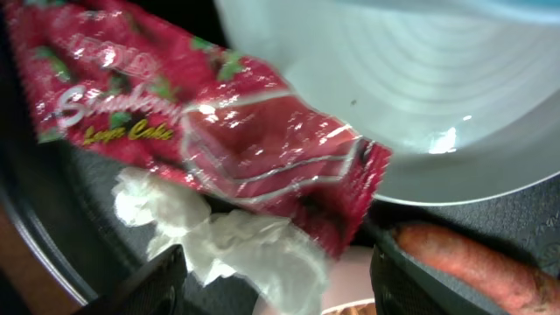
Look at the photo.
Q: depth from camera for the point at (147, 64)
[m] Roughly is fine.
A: 0.09 metres
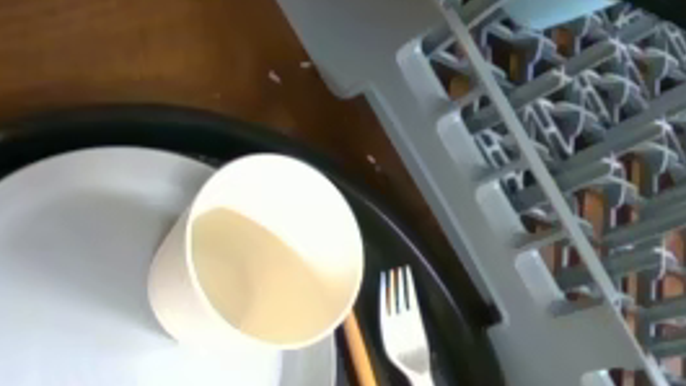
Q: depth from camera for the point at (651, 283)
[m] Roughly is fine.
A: 0.52 metres
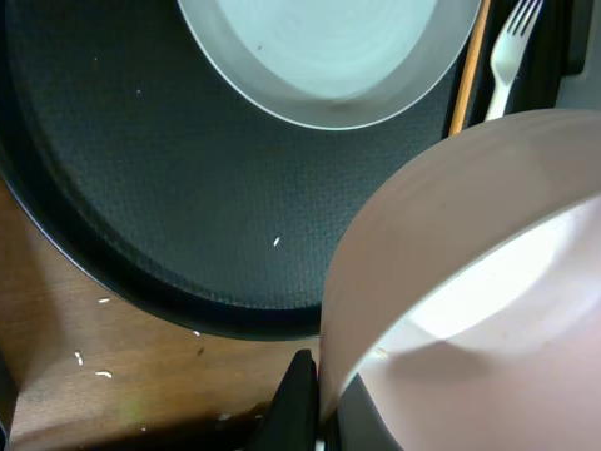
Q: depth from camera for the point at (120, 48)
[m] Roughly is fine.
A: 0.23 metres
